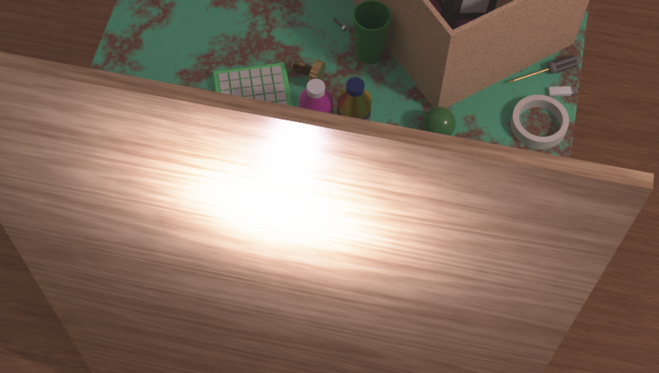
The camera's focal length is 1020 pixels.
1. How far does the camera sit from the USB stick at (562, 91) in m? Digits only.
1.80
2. The cup at (367, 37) from the USB stick at (562, 91), distance in m? Digits only.
0.36
3. More than 3.2 meters between the camera and the screwdriver at (556, 66)?
no
4. What's the range from the camera to pixel (5, 130) in m? Digits only.
1.32
5. What's the camera's distance to the cup at (367, 37) in m? Digits only.
1.76
